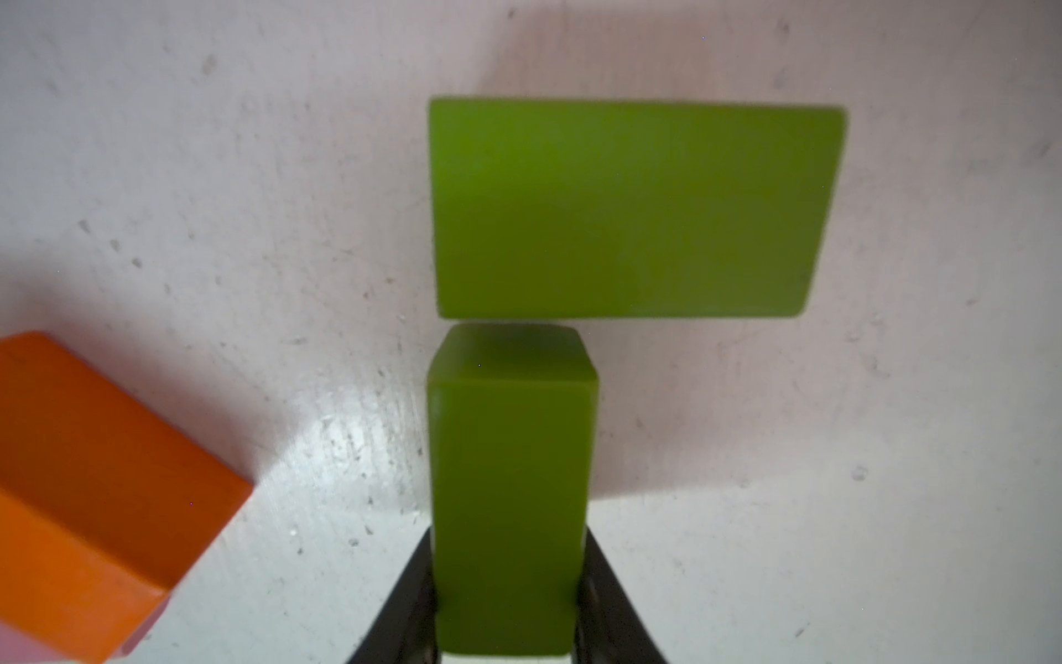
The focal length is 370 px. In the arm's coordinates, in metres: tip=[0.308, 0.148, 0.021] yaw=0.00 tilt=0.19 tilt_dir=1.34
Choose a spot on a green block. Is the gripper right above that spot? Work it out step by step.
Green block: pixel (509, 488)
Spot straight below the gripper: (515, 543)
Gap right in the picture ≈ -0.002 m
Gap up in the picture ≈ 0.029 m
Picture right, in the arm's axes = (cos(yaw), sin(yaw)) = (cos(0.00), sin(0.00)) = (1.000, 0.000)
Picture up, in the arm's axes = (-sin(yaw), cos(yaw)) = (0.000, 1.000)
Move = gap right × picture right + gap up × picture up = -0.002 × (1.000, 0.000) + 0.029 × (0.000, 1.000) = (-0.002, 0.029) m
Goal = tip + move = (0.308, 0.148) + (-0.002, 0.029) = (0.306, 0.177) m
Length of the move = √((-0.002)² + 0.029²) = 0.029 m
Lined up (within 0.02 m)? 0.029 ≥ 0.02, so no
